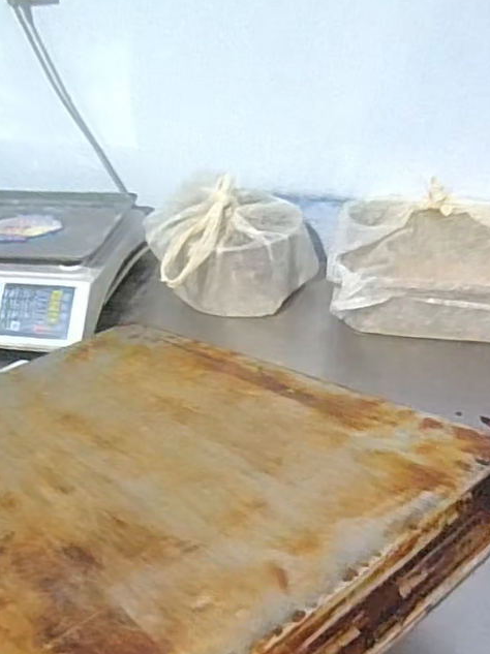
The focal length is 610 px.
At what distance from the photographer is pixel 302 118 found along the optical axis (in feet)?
3.261

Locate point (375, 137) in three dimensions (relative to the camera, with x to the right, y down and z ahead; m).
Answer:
(0.202, -0.288, 0.977)

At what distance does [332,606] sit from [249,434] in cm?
19.5

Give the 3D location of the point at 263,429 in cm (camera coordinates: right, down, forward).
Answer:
(1.5, 8.4, 49.3)

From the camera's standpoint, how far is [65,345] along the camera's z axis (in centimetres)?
82.4

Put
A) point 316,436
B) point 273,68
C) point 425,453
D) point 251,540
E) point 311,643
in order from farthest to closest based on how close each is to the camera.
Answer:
point 273,68 → point 316,436 → point 425,453 → point 251,540 → point 311,643

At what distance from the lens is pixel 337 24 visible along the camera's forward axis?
0.920 metres

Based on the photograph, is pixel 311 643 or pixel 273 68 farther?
pixel 273 68

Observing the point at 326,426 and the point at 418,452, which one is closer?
the point at 418,452

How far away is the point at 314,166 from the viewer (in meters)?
1.018

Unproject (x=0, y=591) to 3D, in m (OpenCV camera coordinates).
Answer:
(-0.151, 0.163, 0.363)

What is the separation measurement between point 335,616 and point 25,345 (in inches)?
25.64

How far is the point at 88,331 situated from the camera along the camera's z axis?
84.6 centimetres

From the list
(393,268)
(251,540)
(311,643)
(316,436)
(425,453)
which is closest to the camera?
(311,643)

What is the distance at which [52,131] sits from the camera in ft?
3.472

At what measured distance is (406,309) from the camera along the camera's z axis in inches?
32.60

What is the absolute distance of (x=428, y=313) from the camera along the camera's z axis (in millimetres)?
817

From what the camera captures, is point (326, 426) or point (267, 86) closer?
point (326, 426)

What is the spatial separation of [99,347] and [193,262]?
181 millimetres

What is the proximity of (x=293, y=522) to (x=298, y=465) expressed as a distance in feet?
0.214

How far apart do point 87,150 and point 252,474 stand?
0.793m

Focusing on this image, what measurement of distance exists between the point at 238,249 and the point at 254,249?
2.3 centimetres

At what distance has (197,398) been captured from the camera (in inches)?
22.31
